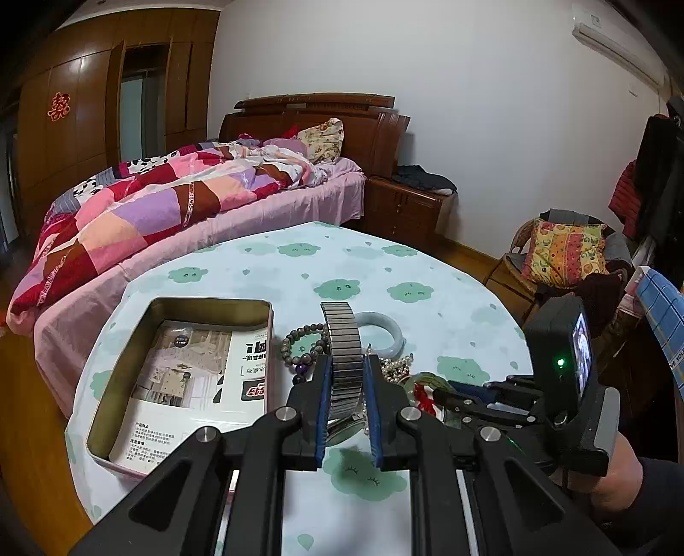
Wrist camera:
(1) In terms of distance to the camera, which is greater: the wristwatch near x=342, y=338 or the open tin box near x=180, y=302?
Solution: The open tin box is further.
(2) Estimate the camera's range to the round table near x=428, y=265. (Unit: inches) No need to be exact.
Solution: The camera is 17 in from the round table near x=428, y=265.
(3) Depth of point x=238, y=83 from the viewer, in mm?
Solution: Point x=238, y=83 sits about 2095 mm away.
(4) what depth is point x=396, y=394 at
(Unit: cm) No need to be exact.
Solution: 9 cm, roughly.
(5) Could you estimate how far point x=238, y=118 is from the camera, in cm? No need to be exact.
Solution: It's roughly 211 cm from the lens.
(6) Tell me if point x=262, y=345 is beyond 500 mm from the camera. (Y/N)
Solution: N
